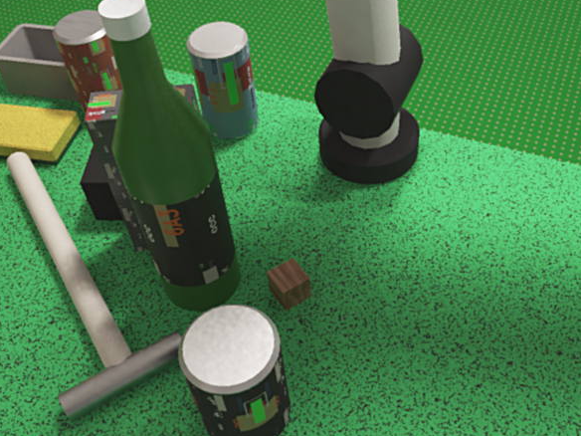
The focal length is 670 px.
(1) The cube at (289, 284) — depth?
Solution: 0.612 m
(2) The can at (236, 376) — depth?
Solution: 0.464 m
(3) The sponge at (26, 133) — depth?
Solution: 0.786 m
(4) The hammer at (90, 309) — depth?
Solution: 0.615 m
(5) The point at (145, 33) — depth?
Solution: 0.442 m
